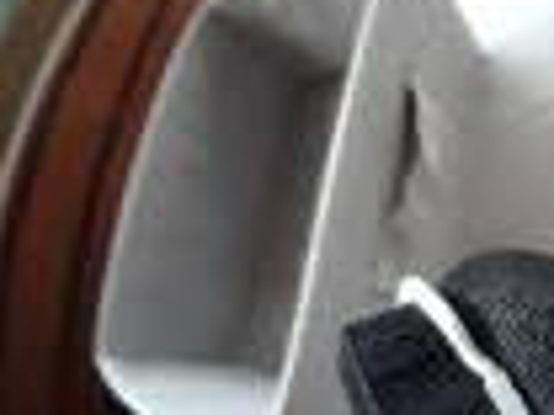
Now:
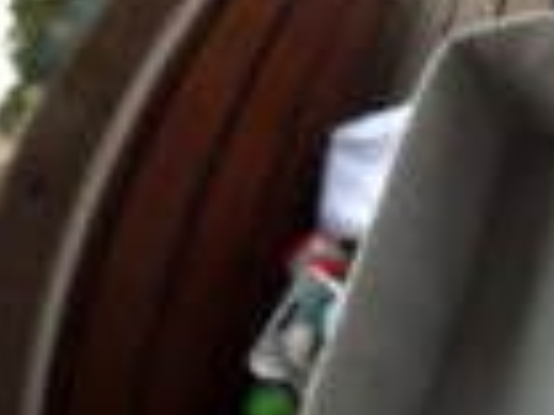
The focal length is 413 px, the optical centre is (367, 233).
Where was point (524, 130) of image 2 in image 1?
[320, 83]
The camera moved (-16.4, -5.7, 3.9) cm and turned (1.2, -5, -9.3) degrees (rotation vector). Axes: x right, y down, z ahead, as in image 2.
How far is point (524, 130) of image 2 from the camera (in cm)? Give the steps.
Match in image 1: (320, 83)
Lens distortion: too large to triangulate
Depth ≈ 44.6 cm
